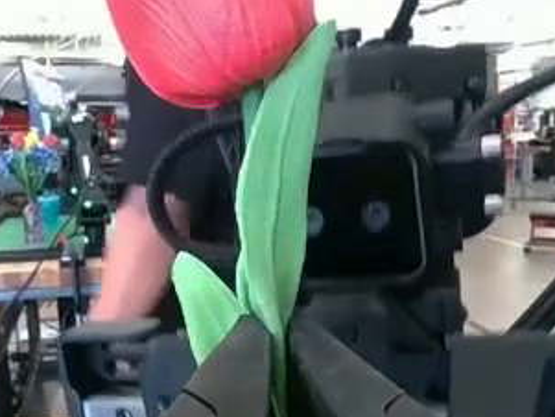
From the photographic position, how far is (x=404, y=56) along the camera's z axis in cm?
21.9

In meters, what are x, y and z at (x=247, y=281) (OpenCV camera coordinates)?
(-0.005, 0.013, 0.102)

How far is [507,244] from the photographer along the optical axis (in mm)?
5215

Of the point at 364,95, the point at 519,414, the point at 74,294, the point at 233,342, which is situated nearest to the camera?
the point at 233,342

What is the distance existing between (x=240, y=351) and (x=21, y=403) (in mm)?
2166

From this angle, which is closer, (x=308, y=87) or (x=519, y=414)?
(x=308, y=87)

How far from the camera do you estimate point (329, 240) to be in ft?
0.586

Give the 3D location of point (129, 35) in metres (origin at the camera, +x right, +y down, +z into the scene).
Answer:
(-0.027, -0.031, 0.108)

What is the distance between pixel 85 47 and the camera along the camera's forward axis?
480.9 cm

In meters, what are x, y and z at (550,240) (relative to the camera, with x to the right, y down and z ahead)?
(2.181, 0.268, 5.001)

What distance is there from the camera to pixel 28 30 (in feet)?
15.382

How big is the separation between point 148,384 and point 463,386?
0.081 meters

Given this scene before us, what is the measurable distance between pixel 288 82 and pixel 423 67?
0.126m

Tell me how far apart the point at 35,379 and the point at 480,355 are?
2.315m

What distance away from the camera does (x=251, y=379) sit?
3.04 inches

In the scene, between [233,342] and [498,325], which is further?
[498,325]

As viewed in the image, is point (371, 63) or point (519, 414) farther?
point (371, 63)

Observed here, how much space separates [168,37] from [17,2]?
205.32 inches

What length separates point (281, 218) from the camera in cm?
10.2

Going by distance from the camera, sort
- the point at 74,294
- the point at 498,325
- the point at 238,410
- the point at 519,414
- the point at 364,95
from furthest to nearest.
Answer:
the point at 498,325 > the point at 74,294 > the point at 364,95 > the point at 519,414 > the point at 238,410

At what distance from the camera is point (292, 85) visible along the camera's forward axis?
105mm

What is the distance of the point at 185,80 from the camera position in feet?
0.351

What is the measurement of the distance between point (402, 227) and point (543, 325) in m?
0.440
